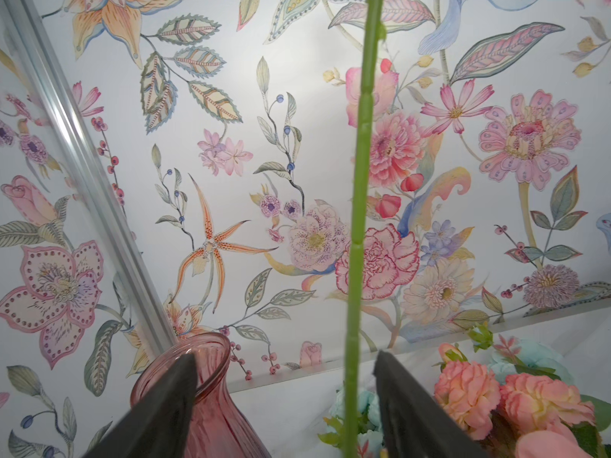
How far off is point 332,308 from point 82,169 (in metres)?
0.507

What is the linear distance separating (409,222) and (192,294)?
43.2cm

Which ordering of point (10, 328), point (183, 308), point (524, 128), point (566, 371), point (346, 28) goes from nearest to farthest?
1. point (10, 328)
2. point (566, 371)
3. point (346, 28)
4. point (524, 128)
5. point (183, 308)

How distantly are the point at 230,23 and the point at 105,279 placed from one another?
17.84 inches

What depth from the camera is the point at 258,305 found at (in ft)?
1.672

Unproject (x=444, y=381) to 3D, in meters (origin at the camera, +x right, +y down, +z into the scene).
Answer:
(0.144, 0.148, 0.282)

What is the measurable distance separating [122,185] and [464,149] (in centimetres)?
60.1

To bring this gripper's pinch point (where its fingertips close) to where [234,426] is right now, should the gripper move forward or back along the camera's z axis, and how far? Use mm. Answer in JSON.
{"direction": "forward", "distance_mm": 167}

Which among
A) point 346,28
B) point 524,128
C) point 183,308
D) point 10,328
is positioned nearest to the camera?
point 10,328

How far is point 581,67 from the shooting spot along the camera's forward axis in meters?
0.415

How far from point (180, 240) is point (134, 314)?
15.7 cm

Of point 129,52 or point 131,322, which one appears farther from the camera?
point 131,322

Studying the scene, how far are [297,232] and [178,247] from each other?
232 mm

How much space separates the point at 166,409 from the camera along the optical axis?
7.1cm

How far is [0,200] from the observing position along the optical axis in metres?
0.301

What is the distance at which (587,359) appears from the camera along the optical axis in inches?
15.30

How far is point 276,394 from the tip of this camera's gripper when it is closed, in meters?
0.444

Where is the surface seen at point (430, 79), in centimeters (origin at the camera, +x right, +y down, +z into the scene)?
(19.5, -22.1, 41.6)

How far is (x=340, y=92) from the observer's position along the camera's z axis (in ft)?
1.373

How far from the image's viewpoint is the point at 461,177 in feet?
1.481

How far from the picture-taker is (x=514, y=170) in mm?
450

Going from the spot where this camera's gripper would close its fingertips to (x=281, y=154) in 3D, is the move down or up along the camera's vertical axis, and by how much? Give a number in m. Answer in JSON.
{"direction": "up", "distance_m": 0.170}

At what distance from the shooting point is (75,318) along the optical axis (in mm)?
362

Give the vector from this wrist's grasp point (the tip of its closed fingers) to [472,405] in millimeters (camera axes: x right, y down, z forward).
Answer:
(163, 106, 161)

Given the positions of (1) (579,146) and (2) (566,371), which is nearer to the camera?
(2) (566,371)

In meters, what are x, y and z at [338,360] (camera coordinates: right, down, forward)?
(0.065, 0.247, 0.529)
